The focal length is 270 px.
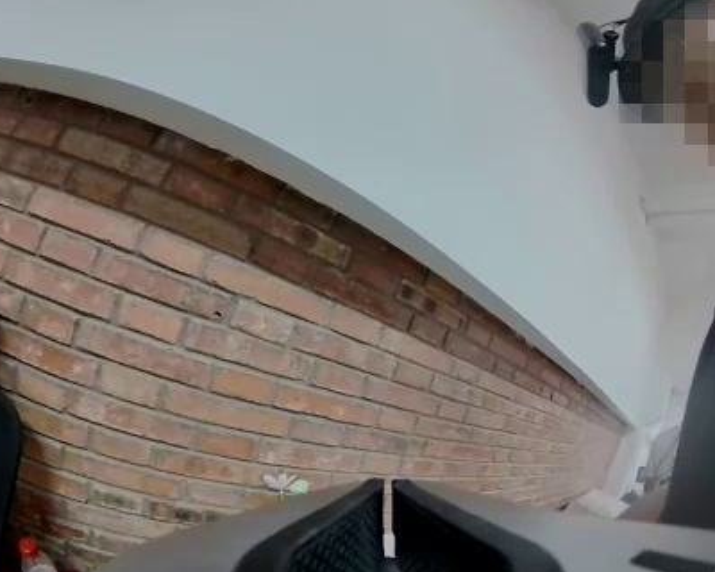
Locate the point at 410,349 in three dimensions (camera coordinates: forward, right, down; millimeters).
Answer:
(610, 124, 146)

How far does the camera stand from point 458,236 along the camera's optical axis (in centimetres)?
49.4

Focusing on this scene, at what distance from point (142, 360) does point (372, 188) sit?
1.536ft

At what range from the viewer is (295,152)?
37.3 cm

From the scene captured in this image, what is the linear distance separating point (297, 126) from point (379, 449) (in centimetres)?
65.9

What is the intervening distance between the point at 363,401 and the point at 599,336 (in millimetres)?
1022

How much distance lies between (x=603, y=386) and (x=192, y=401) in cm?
156.1

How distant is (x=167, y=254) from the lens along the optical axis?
41.6cm

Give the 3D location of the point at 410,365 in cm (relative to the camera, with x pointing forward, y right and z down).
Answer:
(60.8, 12.5, 18.6)

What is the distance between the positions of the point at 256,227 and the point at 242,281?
0.326 ft

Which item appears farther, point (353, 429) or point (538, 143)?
point (538, 143)

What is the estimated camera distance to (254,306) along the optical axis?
1.550 ft

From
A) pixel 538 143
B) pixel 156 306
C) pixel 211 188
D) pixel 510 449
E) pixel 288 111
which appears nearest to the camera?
pixel 288 111

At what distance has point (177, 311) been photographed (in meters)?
0.417

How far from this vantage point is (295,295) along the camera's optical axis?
0.506 metres

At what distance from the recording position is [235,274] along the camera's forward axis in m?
0.462

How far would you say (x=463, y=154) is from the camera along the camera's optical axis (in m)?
0.512

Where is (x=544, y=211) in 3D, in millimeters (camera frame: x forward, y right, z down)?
(644, 490, -221)

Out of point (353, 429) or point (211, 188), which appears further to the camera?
point (353, 429)

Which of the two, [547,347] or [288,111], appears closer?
[288,111]

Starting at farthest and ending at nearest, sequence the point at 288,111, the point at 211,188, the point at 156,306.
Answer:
the point at 211,188 > the point at 156,306 > the point at 288,111

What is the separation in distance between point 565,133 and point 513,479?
1340 millimetres

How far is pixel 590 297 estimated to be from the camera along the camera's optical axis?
794 millimetres
